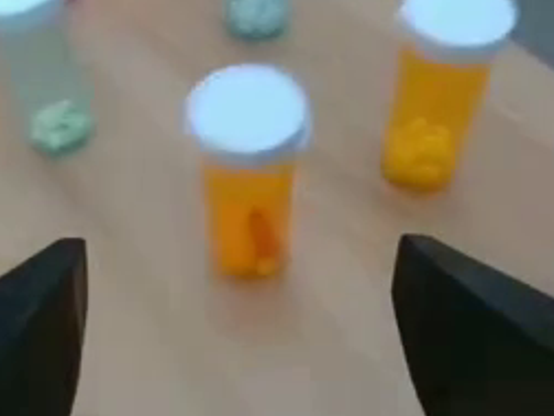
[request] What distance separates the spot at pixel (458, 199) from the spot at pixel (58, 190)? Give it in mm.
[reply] 121 millimeters
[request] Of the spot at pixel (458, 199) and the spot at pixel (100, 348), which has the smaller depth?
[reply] the spot at pixel (100, 348)
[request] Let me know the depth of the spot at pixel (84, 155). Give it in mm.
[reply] 224 millimeters
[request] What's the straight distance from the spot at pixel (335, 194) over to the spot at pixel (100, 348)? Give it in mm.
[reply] 82 millimeters
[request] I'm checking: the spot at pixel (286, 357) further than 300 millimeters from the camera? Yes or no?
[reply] no
